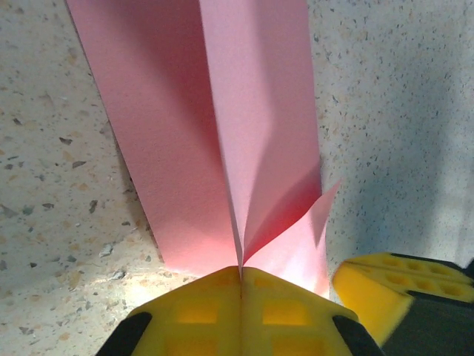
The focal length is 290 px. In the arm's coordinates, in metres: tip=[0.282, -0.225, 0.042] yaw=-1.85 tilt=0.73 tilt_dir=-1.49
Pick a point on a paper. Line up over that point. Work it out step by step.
Paper: pixel (219, 150)
Where the gripper would land: (188, 246)
Gap right in the image ≈ 0.018 m
Gap up in the image ≈ 0.038 m
Image right, in the arm's axes = (cos(yaw), sin(yaw)) = (cos(-1.85), sin(-1.85)) = (-0.276, -0.961)
Image up, in the arm's axes = (-sin(yaw), cos(yaw)) = (0.961, -0.276)
Move = gap right × image right + gap up × image up = 0.018 × (-0.276, -0.961) + 0.038 × (0.961, -0.276) = (0.032, -0.028) m
New position = tip + move = (0.282, -0.225) + (0.032, -0.028) = (0.314, -0.253) m
Length of the move = √(0.032² + (-0.028)²) = 0.043 m
Lined up before moving (within 0.02 m)? 0.043 ≥ 0.02, so no
